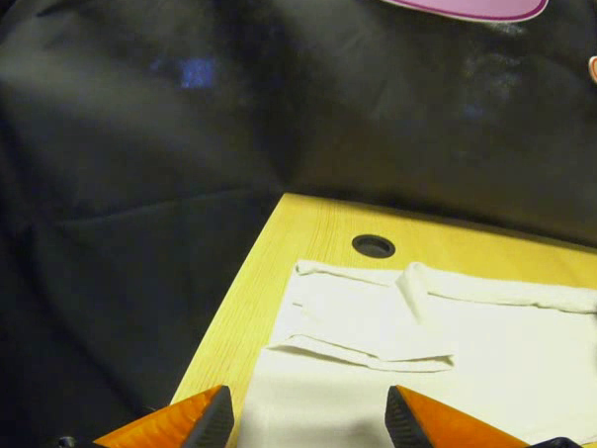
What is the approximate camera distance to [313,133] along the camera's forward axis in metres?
0.384

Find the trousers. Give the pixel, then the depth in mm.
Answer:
(316, 422), 165 mm

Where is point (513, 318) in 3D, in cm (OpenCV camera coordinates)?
(21.6, 10.2, 25.1)

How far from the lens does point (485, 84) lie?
11.87 inches

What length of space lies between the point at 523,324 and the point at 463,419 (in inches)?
8.76

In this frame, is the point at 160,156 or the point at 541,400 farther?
the point at 160,156

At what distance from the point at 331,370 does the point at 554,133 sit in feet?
1.418

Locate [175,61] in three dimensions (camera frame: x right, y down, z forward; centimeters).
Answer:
(-14.6, -22.2, 31.0)

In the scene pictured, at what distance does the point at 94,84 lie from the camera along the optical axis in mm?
296

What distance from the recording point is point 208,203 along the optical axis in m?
0.413

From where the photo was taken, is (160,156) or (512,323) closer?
(512,323)

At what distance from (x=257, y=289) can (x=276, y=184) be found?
0.187 m

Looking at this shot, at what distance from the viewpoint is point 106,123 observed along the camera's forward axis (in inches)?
12.76

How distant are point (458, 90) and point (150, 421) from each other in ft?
1.418

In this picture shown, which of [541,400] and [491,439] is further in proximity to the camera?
[541,400]

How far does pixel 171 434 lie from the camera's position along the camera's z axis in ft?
0.275

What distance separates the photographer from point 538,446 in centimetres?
5.3

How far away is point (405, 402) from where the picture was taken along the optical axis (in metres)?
0.113
